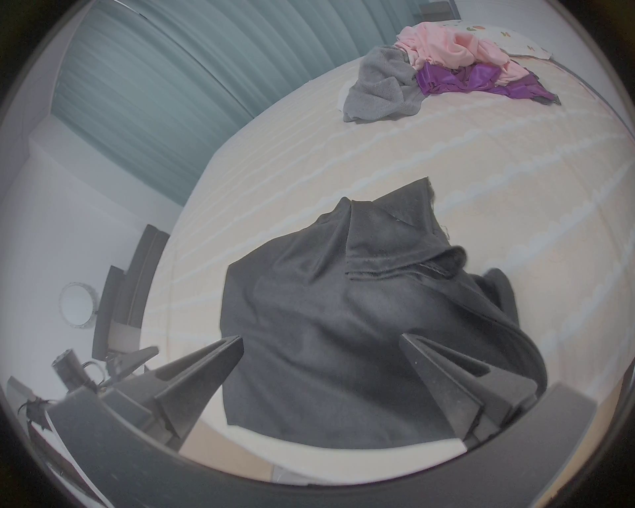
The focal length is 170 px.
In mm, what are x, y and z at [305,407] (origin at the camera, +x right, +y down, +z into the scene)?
(-10, 129, 116)

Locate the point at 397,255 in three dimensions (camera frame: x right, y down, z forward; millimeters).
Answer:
(64, 1, 129)

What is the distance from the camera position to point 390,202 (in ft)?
0.506

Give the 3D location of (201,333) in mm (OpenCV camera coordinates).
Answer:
(-207, 142, 256)

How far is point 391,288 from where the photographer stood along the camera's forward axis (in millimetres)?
126

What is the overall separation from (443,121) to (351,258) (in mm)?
251

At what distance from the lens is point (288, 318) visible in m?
0.164

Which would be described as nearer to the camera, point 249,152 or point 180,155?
point 249,152

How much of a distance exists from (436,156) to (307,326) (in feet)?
0.782

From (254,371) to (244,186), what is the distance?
0.404m

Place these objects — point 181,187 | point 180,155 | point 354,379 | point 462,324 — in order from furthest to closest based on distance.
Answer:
point 181,187, point 180,155, point 354,379, point 462,324

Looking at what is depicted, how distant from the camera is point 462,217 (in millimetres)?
128

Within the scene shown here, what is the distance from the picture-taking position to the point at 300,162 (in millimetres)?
304

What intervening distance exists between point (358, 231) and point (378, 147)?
0.519 ft

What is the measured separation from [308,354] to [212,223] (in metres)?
0.430

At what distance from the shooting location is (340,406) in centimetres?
10.3

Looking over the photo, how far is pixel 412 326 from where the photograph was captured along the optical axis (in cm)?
10.7

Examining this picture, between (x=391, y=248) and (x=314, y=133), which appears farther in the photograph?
(x=314, y=133)

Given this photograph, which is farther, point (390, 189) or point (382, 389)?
point (390, 189)

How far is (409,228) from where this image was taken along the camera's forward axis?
13.1 centimetres

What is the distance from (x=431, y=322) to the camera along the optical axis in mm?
102

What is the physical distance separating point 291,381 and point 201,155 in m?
2.072

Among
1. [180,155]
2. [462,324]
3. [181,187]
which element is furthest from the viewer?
[181,187]
